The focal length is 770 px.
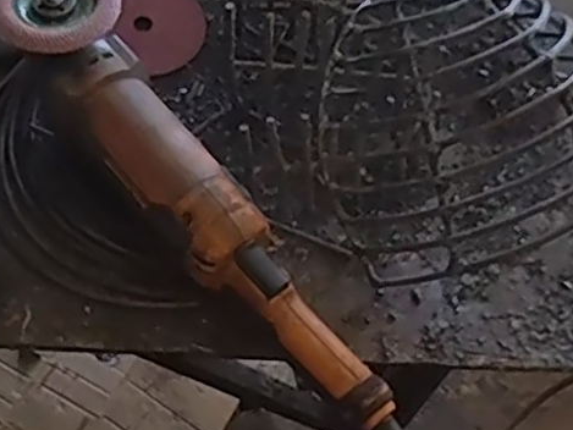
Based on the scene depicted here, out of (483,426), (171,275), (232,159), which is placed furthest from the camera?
(483,426)

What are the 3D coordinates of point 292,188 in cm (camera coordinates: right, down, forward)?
(0.4, -1.9, 56.4)

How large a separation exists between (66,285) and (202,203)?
118mm

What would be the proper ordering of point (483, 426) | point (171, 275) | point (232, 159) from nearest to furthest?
point (171, 275) → point (232, 159) → point (483, 426)

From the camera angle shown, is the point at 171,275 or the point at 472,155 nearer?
the point at 171,275

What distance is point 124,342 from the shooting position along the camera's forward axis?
50.1 centimetres

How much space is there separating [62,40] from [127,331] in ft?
0.65

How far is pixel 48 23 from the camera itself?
1.654ft

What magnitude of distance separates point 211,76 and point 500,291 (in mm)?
274

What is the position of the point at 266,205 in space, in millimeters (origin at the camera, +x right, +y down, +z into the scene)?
(-15, -7, 565)

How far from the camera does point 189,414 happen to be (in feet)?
3.55

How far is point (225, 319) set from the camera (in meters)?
0.51

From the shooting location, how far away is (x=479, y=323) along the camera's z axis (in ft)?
1.73

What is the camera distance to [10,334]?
494mm

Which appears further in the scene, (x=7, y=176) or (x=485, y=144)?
(x=485, y=144)

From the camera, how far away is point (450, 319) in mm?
527

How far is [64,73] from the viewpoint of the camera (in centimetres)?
51.3

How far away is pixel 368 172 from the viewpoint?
57.4 cm

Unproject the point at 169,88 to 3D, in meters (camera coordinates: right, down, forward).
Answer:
(-0.094, -0.102, 0.610)

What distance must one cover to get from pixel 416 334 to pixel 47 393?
0.67 metres

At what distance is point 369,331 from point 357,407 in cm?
8.2

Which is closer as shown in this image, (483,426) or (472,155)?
(472,155)

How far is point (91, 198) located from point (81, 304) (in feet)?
0.26
